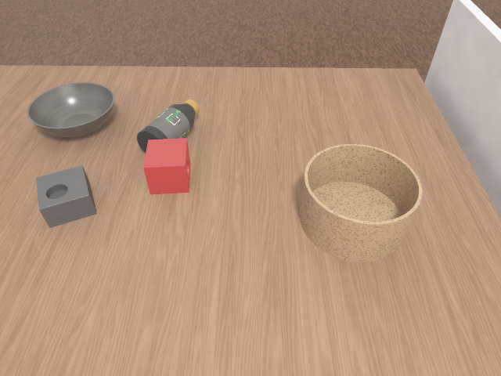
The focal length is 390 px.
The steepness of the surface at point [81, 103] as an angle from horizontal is 41°.
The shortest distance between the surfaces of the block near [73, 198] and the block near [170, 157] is 76 millimetres.
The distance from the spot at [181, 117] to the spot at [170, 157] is 107 millimetres.
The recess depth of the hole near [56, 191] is 11 millimetres.
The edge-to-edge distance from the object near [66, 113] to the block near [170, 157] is 117 millimetres.
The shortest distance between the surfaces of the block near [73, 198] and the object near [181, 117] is 93 millimetres.
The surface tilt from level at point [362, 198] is 0°.
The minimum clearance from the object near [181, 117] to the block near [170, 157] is 6 millimetres.
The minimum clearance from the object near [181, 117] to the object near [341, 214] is 222 millimetres.
